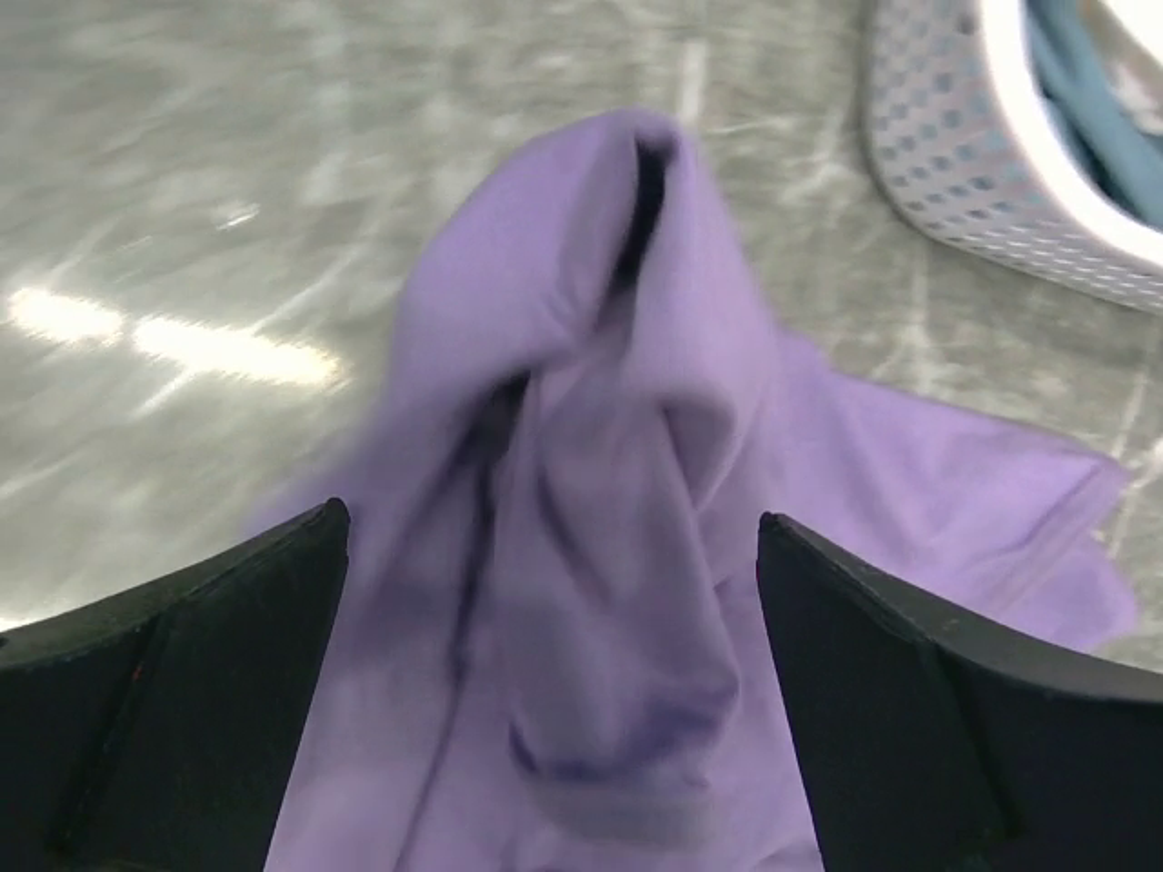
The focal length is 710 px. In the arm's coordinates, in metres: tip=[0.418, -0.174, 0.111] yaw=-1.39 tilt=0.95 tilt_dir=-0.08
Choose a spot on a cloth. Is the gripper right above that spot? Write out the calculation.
Cloth: pixel (547, 698)
Where the gripper would land: (472, 500)
Error right in the picture: about 0.022 m
Error up in the picture: about -0.062 m
Picture right, in the arm's axes = (cos(yaw), sin(yaw)) = (cos(-1.39), sin(-1.39)) = (0.180, -0.984)
Picture up, in the arm's axes = (-sin(yaw), cos(yaw)) = (0.984, 0.180)
Move = error right * picture right + error up * picture up = 0.022 * (0.180, -0.984) + (-0.062) * (0.984, 0.180) = (-0.057, -0.033) m
Goal = tip + move = (0.418, -0.174) + (-0.057, -0.033) = (0.361, -0.207) m
Distance to move = sqrt((-0.057)^2 + (-0.033)^2) = 0.066 m
Lined up (within 0.02 m)? 0.066 >= 0.02, so no
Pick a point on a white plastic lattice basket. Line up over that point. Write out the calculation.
White plastic lattice basket: pixel (971, 158)
Where the gripper would land: (472, 500)
Error right in the picture: about 0.146 m
Error up in the picture: about 0.111 m
Picture right, in the arm's axes = (cos(yaw), sin(yaw)) = (cos(-1.39), sin(-1.39)) = (0.180, -0.984)
Picture up, in the arm's axes = (-sin(yaw), cos(yaw)) = (0.984, 0.180)
Move = error right * picture right + error up * picture up = 0.146 * (0.180, -0.984) + 0.111 * (0.984, 0.180) = (0.136, -0.124) m
Goal = tip + move = (0.418, -0.174) + (0.136, -0.124) = (0.554, -0.298) m
Distance to move = sqrt(0.136^2 + (-0.124)^2) = 0.184 m
Lined up before moving (within 0.02 m)? 0.184 >= 0.02, so no
